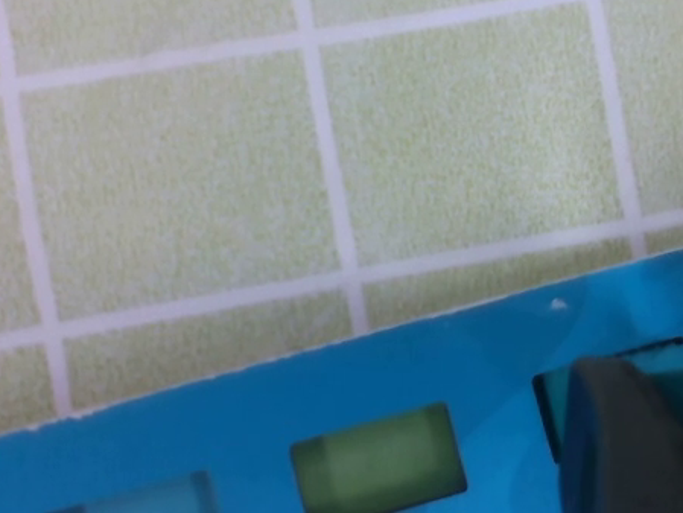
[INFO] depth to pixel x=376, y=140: 0.156 metres
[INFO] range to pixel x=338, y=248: 0.154 metres
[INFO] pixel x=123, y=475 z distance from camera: 0.145 metres
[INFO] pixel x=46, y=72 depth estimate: 0.155 metres
